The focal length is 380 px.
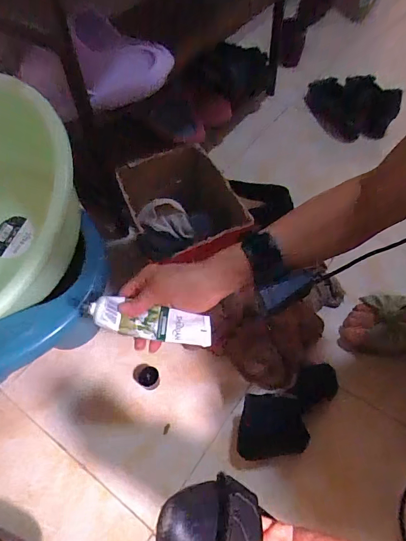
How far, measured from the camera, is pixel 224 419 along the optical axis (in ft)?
1.797

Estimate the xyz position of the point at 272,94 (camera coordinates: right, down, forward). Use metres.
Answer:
(0.188, -0.479, 1.049)

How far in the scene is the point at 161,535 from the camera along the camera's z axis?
0.220 meters

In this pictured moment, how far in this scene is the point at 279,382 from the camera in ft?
1.855

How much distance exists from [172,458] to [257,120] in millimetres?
848

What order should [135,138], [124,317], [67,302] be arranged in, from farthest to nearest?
[135,138] → [67,302] → [124,317]

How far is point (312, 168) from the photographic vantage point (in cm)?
94.0

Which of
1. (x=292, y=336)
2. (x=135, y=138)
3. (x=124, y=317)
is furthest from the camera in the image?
(x=135, y=138)

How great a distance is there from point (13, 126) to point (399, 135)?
0.835 metres

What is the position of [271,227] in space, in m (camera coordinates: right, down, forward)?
(0.078, -0.049, 0.442)

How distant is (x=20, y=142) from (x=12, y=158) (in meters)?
0.045

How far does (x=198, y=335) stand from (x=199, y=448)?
0.195 metres

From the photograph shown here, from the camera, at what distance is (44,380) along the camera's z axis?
58.0 centimetres

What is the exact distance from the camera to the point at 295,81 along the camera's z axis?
1.081 metres

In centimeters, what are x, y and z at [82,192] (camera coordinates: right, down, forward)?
(-21.2, -13.7, 67.7)

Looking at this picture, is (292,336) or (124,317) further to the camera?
(292,336)

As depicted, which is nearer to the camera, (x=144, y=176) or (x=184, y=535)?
(x=184, y=535)

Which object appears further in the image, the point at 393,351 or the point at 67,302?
the point at 393,351

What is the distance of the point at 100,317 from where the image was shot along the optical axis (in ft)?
1.353

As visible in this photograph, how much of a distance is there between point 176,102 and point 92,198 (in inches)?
9.61

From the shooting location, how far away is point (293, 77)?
42.32 inches

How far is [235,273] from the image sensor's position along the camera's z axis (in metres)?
0.426

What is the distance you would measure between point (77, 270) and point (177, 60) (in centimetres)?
38.2
